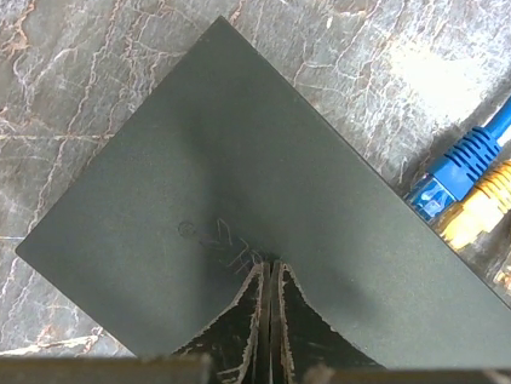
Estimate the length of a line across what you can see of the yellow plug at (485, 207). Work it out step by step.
True size ~ 1.3 cm
Endpoints: (470, 192), (498, 220)
Size in pixels = sqrt((498 - 470)**2 + (220 - 192)**2) = 40 px
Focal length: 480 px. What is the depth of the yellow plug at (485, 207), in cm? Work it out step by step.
Depth = focal length * true size / size in pixels = 480 * 1.3 / 40 = 15.6 cm
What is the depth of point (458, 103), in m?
0.162
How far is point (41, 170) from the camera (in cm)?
17.2
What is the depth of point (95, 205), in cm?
15.6
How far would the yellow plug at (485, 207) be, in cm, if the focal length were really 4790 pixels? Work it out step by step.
Depth = focal length * true size / size in pixels = 4790 * 1.3 / 40 = 155.7 cm
